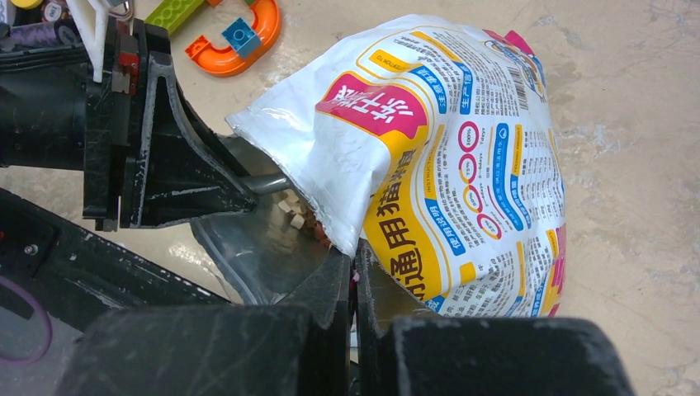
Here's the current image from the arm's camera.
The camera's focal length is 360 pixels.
> Tell me how far into the scene the point at (659, 21) sits, measured from the camera. In centimetres, please. Digits only.
40.5
> Tell me how far into the scene the point at (183, 153) sits, measured from the camera. In centimetres, please. Digits only.
20.4
> Tell me how far into the scene the point at (160, 63) sits, measured from the camera. In centimetres, please. Digits only.
16.7
